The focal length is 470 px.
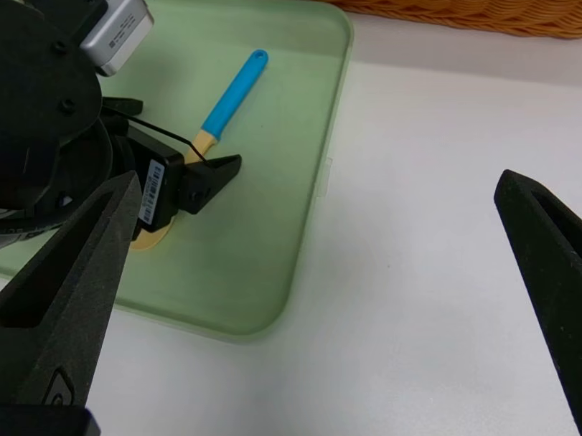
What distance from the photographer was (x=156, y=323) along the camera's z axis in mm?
318

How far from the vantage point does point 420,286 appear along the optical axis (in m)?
0.304

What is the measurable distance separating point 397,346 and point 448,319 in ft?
0.120

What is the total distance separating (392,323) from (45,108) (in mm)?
230

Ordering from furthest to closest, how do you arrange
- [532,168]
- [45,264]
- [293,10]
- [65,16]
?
[293,10] → [532,168] → [65,16] → [45,264]

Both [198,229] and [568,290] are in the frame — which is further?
[198,229]

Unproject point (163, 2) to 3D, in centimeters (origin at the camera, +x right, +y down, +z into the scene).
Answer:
(-11.4, -19.2, 40.4)

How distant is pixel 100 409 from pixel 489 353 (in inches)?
9.85

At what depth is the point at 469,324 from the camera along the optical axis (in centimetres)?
29.4

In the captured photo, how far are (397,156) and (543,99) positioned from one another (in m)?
0.112

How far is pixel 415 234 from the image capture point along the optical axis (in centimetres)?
31.5

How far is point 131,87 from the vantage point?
0.380 metres

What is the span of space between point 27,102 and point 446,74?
28.8 centimetres

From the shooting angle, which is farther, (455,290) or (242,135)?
(242,135)

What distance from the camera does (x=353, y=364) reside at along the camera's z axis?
0.966 ft

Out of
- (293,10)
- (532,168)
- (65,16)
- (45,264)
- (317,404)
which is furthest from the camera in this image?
(293,10)

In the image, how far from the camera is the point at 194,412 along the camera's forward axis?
297 millimetres

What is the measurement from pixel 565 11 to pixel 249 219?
25.4cm

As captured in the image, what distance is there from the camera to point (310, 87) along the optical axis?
358 mm

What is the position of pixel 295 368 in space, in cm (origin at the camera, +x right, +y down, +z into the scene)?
(0.2, 9.5, 29.8)

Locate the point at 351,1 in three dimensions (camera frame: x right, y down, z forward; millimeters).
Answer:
(47, -169, 359)

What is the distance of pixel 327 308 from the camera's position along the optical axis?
30.7 cm

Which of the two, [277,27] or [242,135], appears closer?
[242,135]
